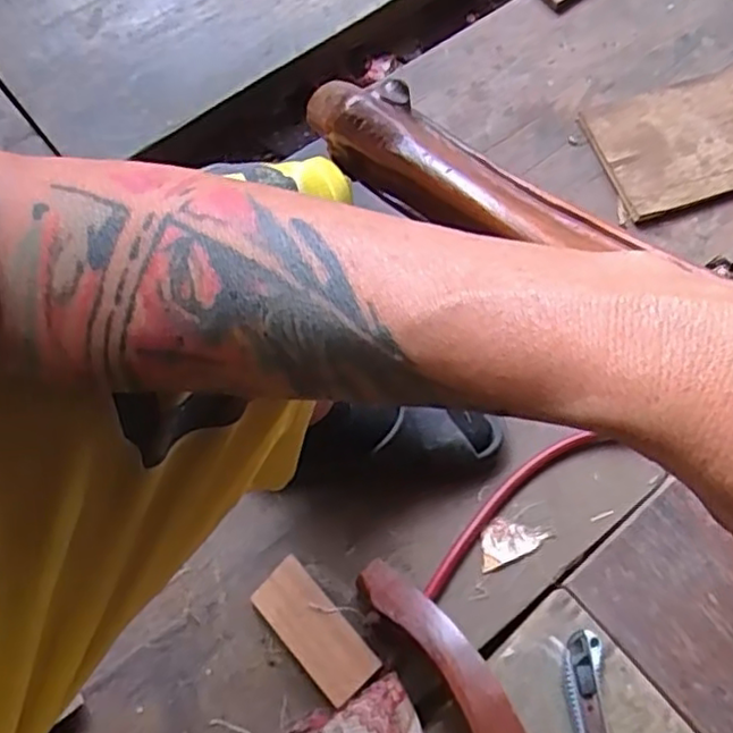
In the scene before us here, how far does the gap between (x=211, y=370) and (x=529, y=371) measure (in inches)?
3.82

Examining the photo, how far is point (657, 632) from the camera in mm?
700

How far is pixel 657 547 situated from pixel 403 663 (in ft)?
0.90

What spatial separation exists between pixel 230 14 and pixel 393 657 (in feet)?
2.69

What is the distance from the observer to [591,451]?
2.533ft

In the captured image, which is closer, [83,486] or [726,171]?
[83,486]

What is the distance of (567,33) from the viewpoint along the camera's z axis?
949 mm

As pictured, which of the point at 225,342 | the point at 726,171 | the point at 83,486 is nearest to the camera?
the point at 225,342

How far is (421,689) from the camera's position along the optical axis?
689 millimetres

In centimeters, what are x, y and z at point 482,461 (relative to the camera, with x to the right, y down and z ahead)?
(12.0, 9.7, 74.9)

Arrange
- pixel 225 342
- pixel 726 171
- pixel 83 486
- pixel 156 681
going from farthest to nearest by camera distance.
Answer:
pixel 726 171 > pixel 156 681 > pixel 83 486 > pixel 225 342

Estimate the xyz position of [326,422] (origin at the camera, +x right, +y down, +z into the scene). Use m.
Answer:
(-0.035, 0.049, 0.640)

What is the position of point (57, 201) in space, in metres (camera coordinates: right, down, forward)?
(-0.094, -0.050, 0.215)

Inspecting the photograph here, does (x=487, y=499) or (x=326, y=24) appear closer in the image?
(x=487, y=499)

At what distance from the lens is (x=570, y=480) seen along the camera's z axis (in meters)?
0.76

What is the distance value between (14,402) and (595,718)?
24.13 inches

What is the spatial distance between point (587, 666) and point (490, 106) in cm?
64.2

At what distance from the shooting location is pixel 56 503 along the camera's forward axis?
297 mm

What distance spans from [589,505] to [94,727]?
51.6cm

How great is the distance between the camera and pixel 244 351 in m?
0.21

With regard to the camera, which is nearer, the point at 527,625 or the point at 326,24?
the point at 527,625

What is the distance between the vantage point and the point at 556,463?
765mm

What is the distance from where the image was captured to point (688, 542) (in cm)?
72.5
